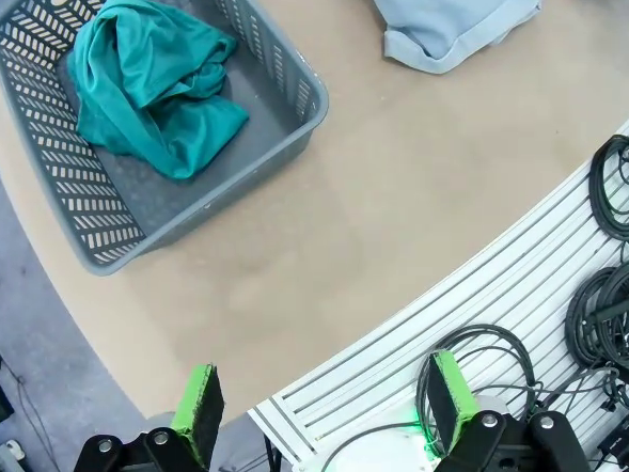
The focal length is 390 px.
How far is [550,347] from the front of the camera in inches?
21.62

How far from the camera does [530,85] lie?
386mm

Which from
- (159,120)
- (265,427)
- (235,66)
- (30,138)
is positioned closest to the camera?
(30,138)

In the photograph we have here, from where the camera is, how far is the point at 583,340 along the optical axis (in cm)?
53.0

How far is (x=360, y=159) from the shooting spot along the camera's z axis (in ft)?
1.27

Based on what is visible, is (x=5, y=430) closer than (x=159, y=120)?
No

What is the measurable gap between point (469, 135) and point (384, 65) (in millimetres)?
118

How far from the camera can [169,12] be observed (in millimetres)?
321

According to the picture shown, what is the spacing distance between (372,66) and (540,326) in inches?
18.89

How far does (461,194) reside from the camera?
39.0 centimetres

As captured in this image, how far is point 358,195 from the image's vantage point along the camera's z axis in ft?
1.27

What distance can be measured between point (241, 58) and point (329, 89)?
0.10m

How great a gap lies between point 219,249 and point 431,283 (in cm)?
22.4

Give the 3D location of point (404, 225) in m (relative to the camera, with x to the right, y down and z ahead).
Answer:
(0.092, -0.011, 0.390)

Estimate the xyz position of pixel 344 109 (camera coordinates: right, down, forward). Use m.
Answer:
(0.031, -0.131, 0.384)

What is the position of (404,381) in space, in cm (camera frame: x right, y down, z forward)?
(13.5, 21.9, 54.2)

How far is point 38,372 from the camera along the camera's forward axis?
1271 millimetres

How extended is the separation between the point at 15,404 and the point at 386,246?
1.86m

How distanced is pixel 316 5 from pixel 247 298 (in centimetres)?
32.8

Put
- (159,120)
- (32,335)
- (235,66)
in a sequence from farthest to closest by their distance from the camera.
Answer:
(32,335) → (235,66) → (159,120)

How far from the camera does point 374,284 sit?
0.39 metres

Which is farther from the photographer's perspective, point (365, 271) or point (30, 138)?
point (365, 271)
